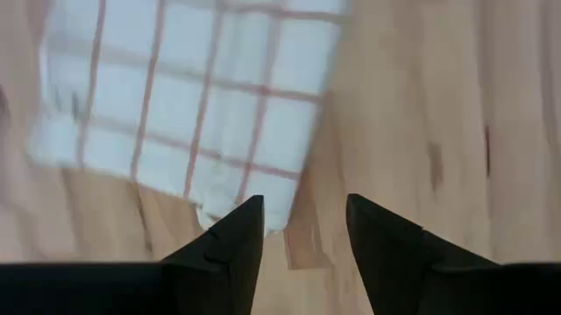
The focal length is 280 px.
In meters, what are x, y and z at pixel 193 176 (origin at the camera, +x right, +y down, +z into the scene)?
(-0.087, 0.015, 0.275)

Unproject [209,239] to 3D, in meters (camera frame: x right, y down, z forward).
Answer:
(-0.018, 0.019, 0.068)

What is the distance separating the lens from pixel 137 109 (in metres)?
0.275

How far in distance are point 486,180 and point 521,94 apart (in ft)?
0.244

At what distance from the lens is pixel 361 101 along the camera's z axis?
0.807 ft

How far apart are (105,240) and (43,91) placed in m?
0.166

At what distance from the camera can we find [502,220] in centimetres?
24.1

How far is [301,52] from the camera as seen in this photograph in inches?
9.74

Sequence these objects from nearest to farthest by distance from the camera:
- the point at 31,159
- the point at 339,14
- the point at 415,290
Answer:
the point at 415,290 < the point at 339,14 < the point at 31,159

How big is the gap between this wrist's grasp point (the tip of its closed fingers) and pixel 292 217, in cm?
16.2

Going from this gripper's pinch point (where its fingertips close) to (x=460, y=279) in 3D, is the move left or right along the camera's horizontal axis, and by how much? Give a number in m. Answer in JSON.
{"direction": "right", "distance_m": 0.021}

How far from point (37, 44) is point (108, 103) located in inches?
3.75

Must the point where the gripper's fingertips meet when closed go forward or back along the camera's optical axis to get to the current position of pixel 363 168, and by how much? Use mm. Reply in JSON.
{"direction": "forward", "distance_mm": 143}

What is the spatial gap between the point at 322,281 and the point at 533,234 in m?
0.187

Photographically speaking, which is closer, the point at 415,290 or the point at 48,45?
the point at 415,290

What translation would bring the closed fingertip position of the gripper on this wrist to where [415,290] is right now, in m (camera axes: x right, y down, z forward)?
(0.020, 0.010, -0.046)

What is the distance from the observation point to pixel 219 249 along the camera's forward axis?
0.207 ft

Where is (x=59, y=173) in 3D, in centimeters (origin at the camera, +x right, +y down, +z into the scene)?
(-23.5, 1.3, 29.5)

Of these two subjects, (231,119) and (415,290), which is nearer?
(415,290)

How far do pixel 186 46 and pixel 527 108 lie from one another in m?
0.297

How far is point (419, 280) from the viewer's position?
0.202ft

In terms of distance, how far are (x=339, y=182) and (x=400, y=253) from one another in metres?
0.190

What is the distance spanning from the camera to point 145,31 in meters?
0.265

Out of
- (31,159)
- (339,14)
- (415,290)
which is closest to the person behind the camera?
(415,290)

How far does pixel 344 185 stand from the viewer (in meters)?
0.257

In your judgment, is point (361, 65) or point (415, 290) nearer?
point (415, 290)

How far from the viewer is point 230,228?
0.075 metres
